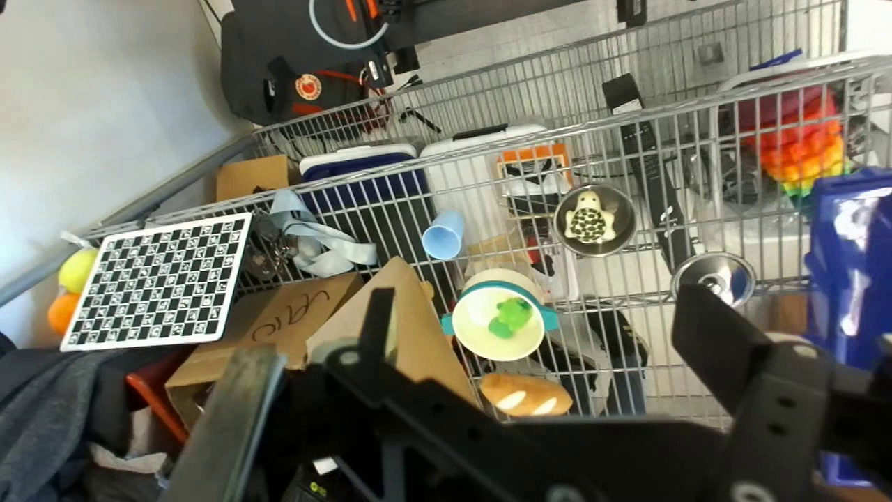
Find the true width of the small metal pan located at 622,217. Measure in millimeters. About 93 millimeters.
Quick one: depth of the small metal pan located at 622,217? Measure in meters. 0.613 meters from the camera.
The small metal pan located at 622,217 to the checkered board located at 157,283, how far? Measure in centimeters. Around 67.8 centimeters.
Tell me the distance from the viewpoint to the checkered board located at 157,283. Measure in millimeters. It's roughly 780 millimeters from the lens.
